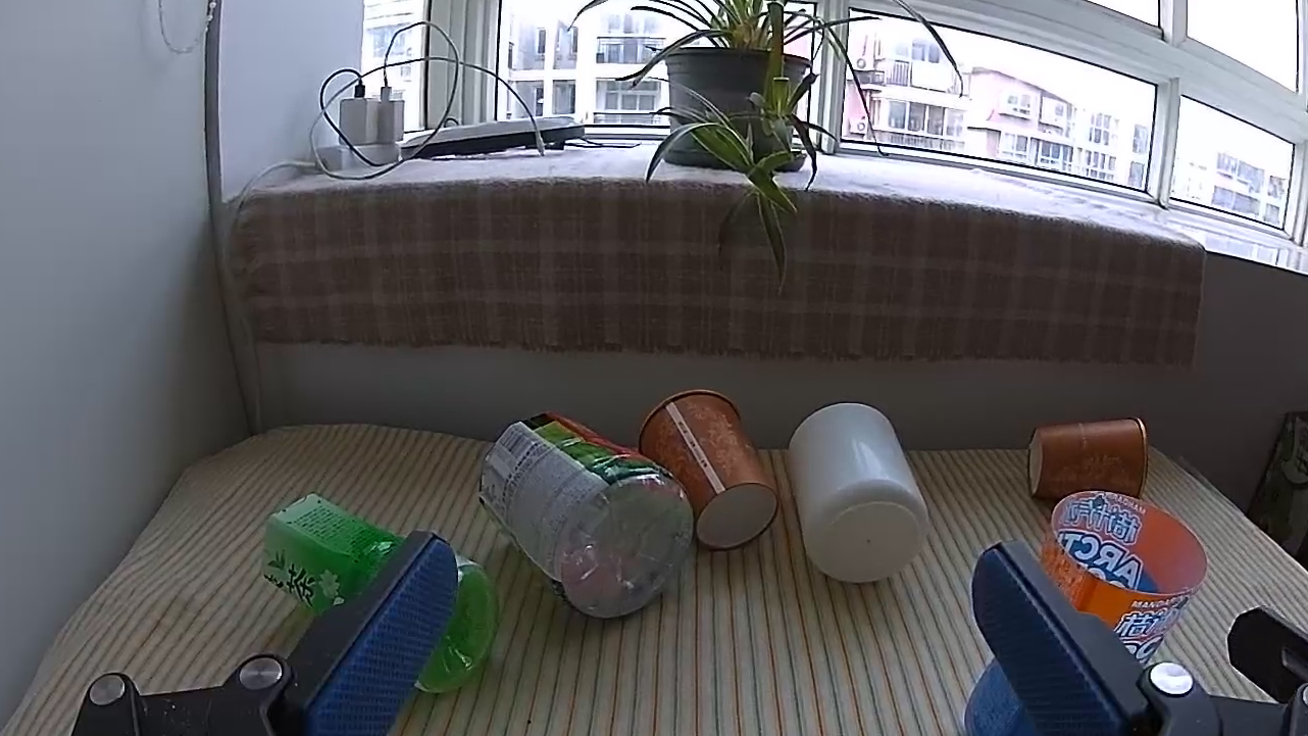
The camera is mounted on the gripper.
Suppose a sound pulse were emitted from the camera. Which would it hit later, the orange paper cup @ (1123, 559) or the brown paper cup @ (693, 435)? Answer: the brown paper cup
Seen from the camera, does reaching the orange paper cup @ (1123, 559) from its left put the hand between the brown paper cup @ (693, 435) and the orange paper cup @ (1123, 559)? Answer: yes
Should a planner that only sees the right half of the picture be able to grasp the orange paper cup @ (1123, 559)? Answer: yes
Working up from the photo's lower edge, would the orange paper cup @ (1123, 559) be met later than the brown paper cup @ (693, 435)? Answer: no
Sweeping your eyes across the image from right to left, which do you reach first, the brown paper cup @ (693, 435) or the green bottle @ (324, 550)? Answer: the brown paper cup
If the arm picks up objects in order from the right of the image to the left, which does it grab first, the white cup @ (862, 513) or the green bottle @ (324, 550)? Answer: the white cup
